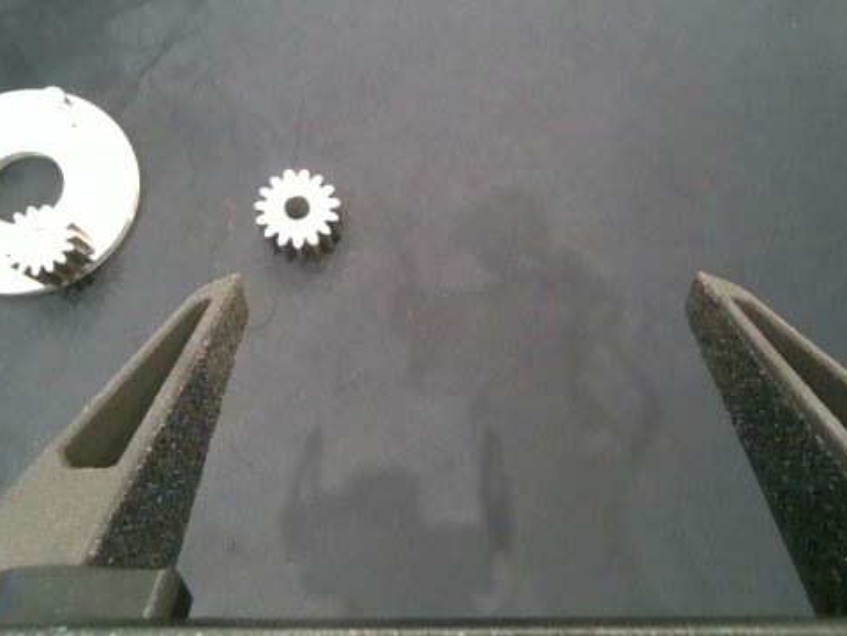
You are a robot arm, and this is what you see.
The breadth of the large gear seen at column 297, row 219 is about five centimetres.
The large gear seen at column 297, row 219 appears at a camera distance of thirty-seven centimetres.
